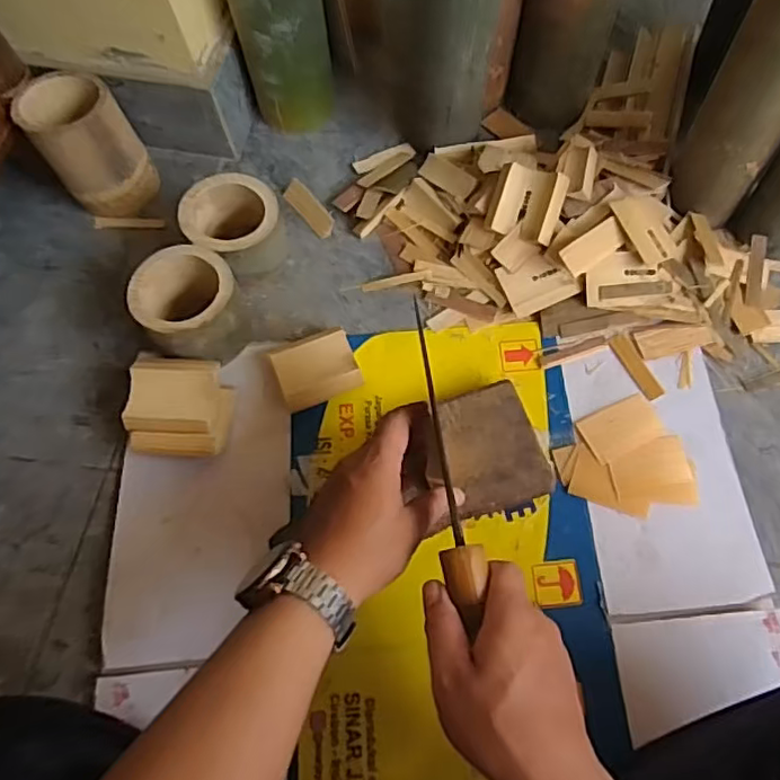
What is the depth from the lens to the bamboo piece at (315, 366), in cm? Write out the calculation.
Opposite edges: (275, 384), (354, 356)
Real size across the view ≈ 7.7 cm
Size in pixels = √((354 - 275)² + (384 - 356)²) = 84 px
Focal length ≈ 660 px
Distance from the camera = focal length · real size / size in pixels = 660 · 7.7 / 84 = 60.5 cm
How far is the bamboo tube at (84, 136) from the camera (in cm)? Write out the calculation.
Opposite edges: (32, 77), (141, 214)
Real size across the view ≈ 17.8 cm
Size in pixels = √((141 - 32)² + (214 - 77)²) = 175 px
Distance from the camera = focal length · real size / size in pixels = 660 · 17.8 / 175 = 67.1 cm
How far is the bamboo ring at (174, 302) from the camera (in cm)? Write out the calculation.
Opposite edges: (182, 243), (182, 358)
Real size across the view ≈ 10.6 cm
Size in pixels = 358 - 243 = 115 px
Distance from the camera = focal length · real size / size in pixels = 660 · 10.6 / 115 = 60.8 cm
